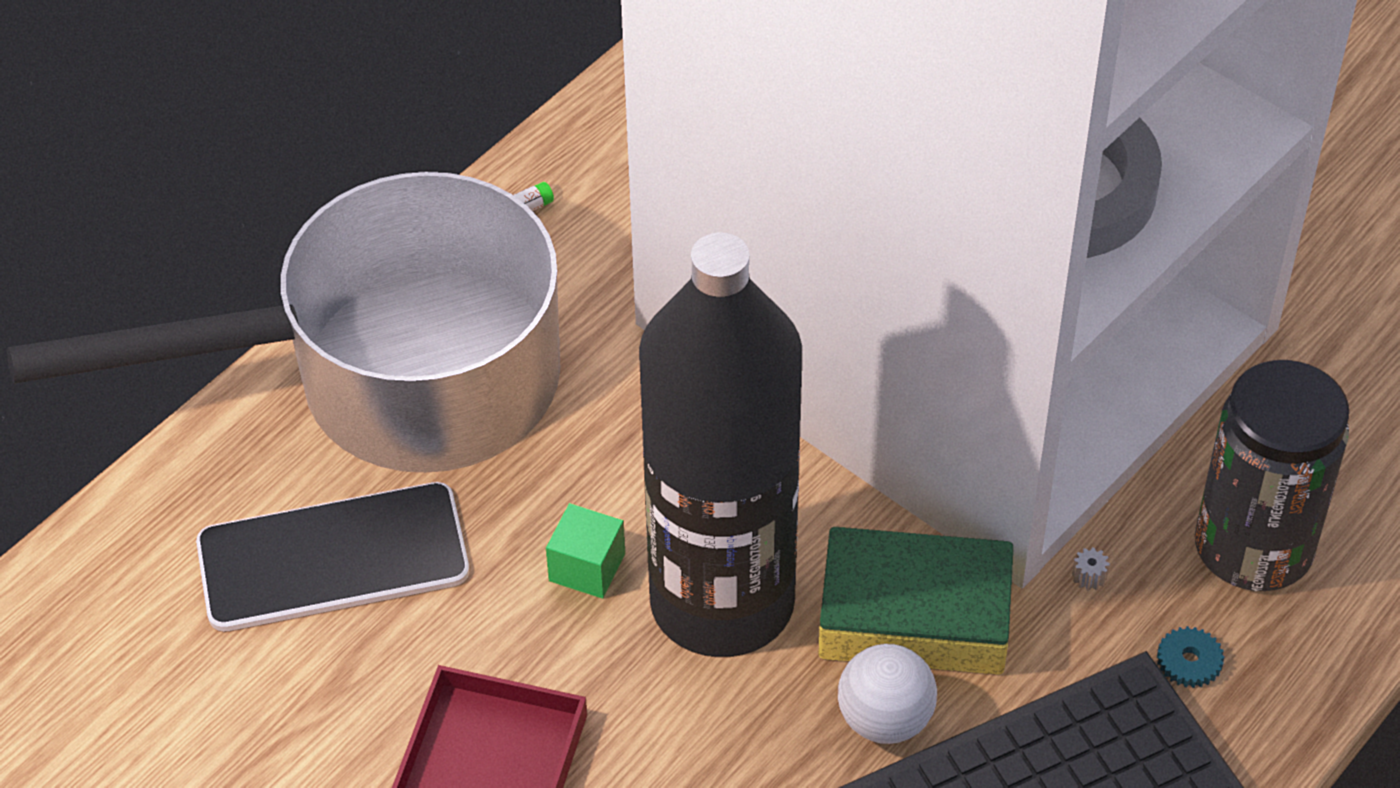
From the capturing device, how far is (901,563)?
1630mm

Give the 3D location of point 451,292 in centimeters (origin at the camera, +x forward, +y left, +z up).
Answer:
(181.0, 16.3, 6.7)

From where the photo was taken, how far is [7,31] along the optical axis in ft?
9.890

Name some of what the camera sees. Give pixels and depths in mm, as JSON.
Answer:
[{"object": "ball", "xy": [887, 693], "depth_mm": 1557}, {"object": "sponge", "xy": [917, 597], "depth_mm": 1615}]

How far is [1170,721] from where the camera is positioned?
1586 mm

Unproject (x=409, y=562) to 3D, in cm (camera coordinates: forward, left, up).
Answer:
(167.1, 17.6, -10.2)

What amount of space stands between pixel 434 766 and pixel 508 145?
1.625 feet

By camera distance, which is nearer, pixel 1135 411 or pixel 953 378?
pixel 953 378

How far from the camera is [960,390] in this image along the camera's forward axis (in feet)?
5.175

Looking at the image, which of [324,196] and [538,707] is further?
[324,196]

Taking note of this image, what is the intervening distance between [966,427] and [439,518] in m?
0.333

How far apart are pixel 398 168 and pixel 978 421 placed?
4.605 ft

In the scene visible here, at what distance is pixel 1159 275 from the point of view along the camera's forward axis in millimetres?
1554

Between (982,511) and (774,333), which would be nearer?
(774,333)

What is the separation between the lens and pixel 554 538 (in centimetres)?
164.7

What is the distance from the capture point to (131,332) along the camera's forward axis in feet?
5.416

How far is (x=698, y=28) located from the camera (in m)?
1.536

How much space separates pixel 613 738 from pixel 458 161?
1.374 m
